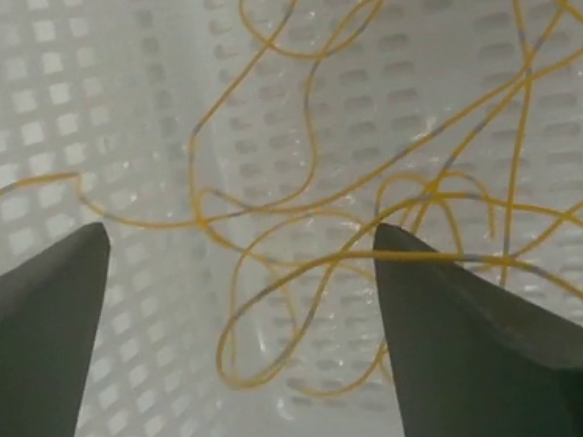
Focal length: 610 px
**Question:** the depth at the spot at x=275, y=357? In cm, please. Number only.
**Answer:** 26.5

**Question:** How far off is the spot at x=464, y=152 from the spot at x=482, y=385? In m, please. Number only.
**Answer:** 0.132

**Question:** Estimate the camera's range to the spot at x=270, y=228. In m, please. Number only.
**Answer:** 0.241

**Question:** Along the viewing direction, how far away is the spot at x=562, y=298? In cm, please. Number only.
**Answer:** 21.0

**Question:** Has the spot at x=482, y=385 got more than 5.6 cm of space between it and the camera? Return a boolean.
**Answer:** True

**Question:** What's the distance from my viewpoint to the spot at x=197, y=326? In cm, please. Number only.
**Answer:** 24.4

